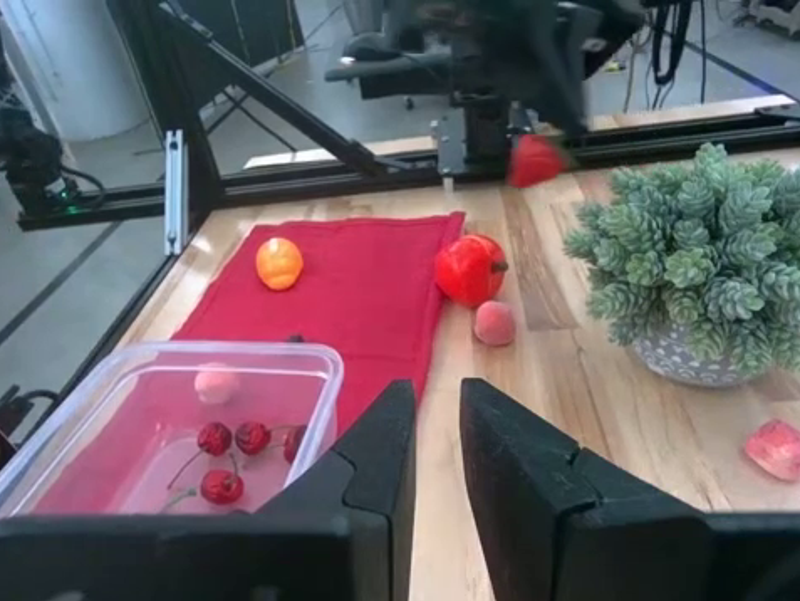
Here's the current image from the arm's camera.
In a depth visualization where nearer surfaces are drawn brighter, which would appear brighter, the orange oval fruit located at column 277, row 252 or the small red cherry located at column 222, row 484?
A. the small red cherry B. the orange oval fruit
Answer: A.
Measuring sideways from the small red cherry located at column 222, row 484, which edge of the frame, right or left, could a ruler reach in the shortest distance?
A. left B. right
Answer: A.
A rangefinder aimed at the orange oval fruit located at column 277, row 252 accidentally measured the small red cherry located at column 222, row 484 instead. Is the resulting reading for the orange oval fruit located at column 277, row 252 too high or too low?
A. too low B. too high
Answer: A.
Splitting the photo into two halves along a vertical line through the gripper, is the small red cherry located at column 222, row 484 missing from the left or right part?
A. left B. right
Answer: B.
